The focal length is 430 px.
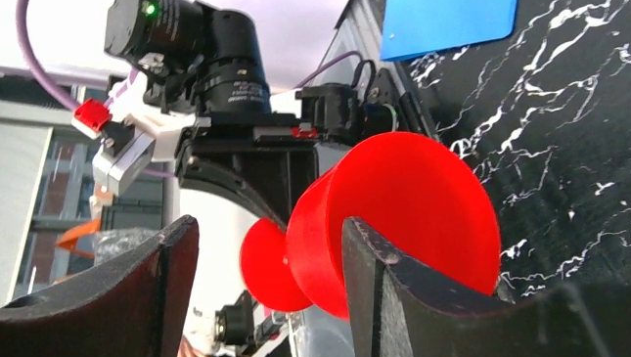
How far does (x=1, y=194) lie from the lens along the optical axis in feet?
8.76

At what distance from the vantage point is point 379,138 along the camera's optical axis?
7.13 inches

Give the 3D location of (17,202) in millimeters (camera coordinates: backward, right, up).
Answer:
(-2681, -1982, -163)

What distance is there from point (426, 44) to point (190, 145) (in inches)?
15.29

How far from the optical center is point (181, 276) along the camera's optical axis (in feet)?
0.40

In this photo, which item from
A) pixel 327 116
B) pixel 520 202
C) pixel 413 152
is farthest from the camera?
pixel 327 116

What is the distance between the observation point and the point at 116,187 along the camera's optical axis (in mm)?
286

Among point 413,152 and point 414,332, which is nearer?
point 414,332

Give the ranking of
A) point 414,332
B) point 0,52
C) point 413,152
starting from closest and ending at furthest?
1. point 414,332
2. point 413,152
3. point 0,52

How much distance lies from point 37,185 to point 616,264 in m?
3.25

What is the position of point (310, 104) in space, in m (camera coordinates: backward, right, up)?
(-0.569, -0.007, 0.100)

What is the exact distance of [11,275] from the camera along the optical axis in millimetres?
2476

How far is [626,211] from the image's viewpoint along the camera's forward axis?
0.34 m

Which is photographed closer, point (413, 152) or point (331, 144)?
point (413, 152)

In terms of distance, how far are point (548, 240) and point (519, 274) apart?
0.151 feet

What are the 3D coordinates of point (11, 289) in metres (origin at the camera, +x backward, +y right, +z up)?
(-2.441, -1.838, -0.668)

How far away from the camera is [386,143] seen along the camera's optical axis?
0.599 feet

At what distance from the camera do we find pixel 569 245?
37.7cm

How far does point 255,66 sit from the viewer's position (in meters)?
0.34

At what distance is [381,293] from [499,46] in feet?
1.47

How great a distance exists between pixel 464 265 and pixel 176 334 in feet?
0.40

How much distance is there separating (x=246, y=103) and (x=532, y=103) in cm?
28.1

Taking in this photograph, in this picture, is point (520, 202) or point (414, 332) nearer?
point (414, 332)
